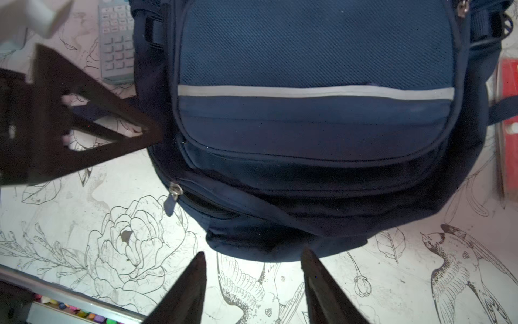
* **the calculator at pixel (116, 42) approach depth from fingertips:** 201 mm
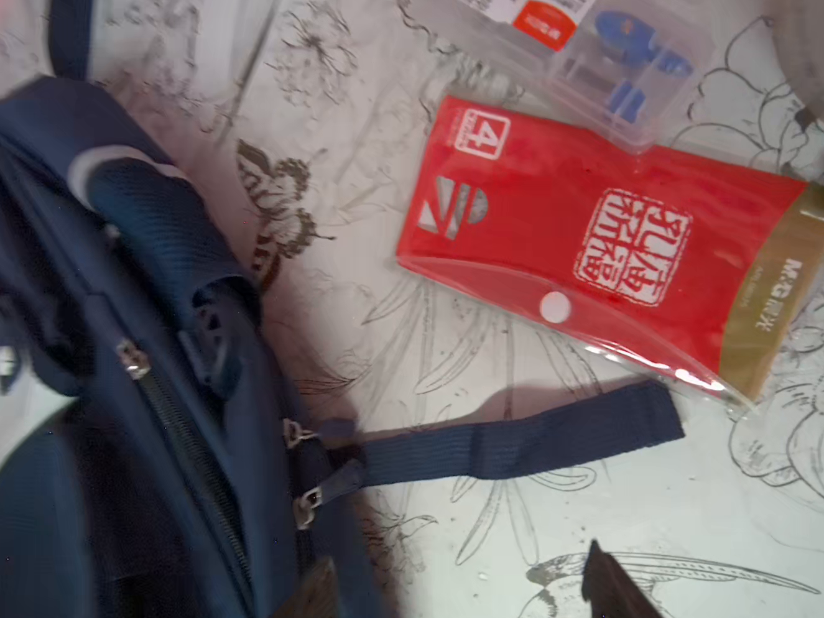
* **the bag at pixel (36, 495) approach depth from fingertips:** 68 mm
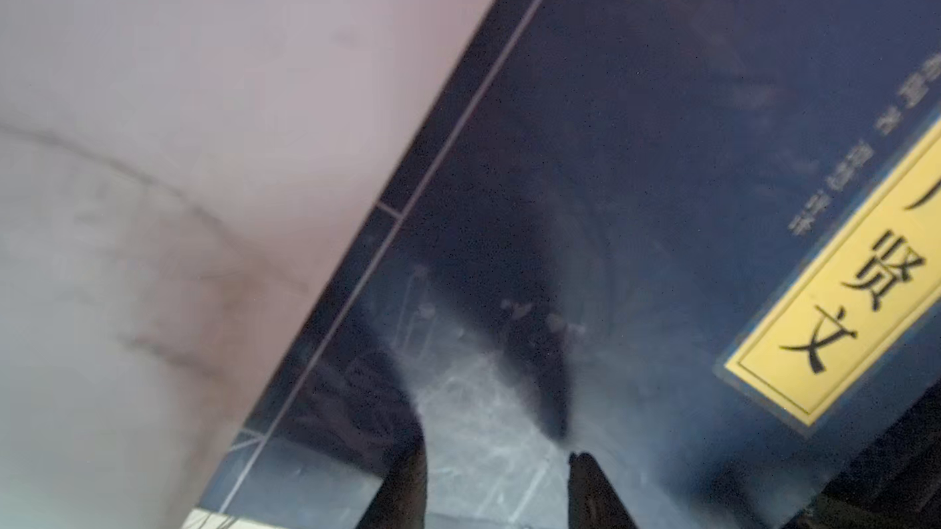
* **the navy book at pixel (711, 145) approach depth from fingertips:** 13 mm
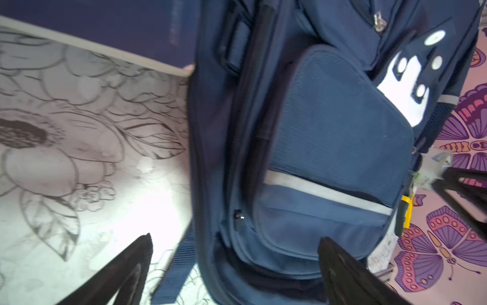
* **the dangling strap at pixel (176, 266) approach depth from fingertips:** 36 mm
